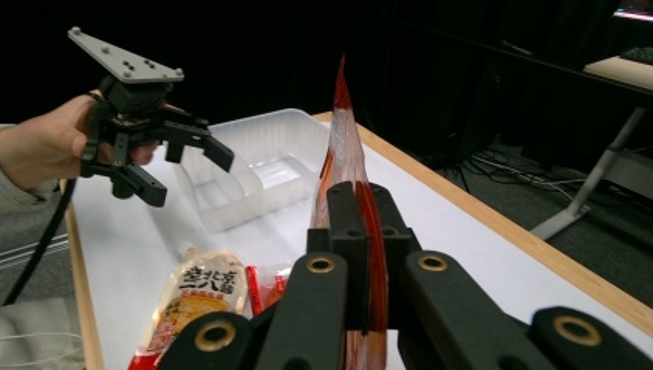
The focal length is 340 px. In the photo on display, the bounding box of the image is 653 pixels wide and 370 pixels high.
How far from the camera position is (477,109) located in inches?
65.51

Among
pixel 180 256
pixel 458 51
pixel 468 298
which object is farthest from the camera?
pixel 458 51

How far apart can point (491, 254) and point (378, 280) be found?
0.458 meters

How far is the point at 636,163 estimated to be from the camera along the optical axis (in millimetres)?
1366

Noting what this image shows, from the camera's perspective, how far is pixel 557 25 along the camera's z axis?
5.683 feet

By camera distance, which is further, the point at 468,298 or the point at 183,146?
the point at 183,146

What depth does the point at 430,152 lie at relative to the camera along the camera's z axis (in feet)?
5.995

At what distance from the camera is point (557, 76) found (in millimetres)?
1024

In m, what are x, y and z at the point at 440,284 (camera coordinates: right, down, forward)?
(0.021, 0.018, 0.062)

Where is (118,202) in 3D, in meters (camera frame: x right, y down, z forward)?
(-0.311, 0.026, 0.500)

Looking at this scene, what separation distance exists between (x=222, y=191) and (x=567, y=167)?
2.137 metres

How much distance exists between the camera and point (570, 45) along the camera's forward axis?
5.634 feet

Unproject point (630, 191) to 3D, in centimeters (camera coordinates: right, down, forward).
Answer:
(154.6, 3.2, 170.1)

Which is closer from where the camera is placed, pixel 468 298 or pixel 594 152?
pixel 468 298

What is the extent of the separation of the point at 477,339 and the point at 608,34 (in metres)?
2.202

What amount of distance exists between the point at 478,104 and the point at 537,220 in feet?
2.041

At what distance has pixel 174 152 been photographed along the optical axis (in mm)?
390

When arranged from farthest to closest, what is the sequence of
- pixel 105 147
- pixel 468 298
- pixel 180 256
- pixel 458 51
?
pixel 458 51
pixel 180 256
pixel 105 147
pixel 468 298

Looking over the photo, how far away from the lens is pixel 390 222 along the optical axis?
0.085 metres

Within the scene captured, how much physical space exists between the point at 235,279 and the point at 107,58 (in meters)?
0.260

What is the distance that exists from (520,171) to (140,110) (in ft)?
6.749

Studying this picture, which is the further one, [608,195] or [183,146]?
[608,195]

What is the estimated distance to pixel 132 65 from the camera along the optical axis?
29.7 centimetres
